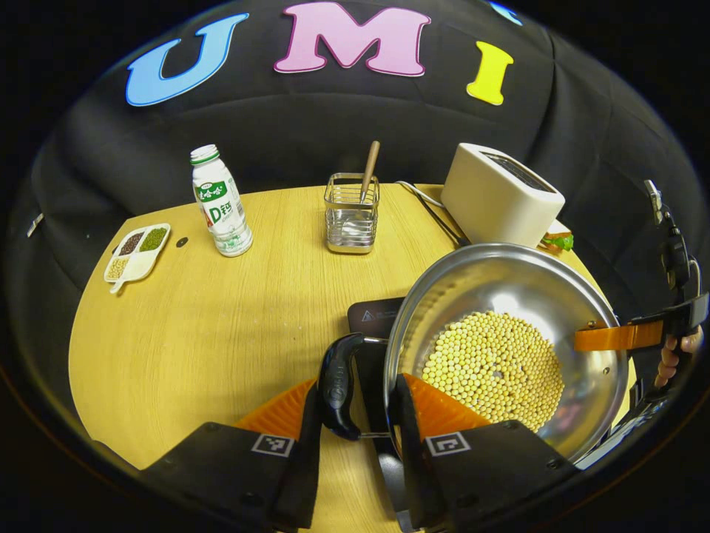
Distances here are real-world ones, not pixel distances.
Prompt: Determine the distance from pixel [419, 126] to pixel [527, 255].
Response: 53.2 centimeters.

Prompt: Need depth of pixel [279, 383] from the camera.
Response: 22.2 centimeters.

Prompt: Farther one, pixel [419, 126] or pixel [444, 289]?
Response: Pixel [419, 126].

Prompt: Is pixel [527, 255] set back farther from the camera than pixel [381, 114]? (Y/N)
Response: N.

